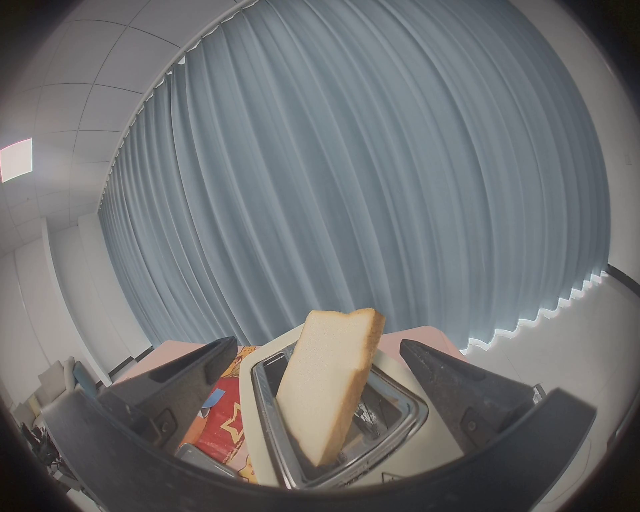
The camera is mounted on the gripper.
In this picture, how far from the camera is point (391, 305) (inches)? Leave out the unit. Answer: 32.7
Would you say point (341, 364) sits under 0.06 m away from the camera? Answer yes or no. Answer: no
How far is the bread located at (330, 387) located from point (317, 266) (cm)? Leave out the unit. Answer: 79.7
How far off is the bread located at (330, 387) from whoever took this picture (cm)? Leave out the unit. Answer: 8.4
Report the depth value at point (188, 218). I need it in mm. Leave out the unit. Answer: 977
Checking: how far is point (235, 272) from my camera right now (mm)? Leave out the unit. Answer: 1050
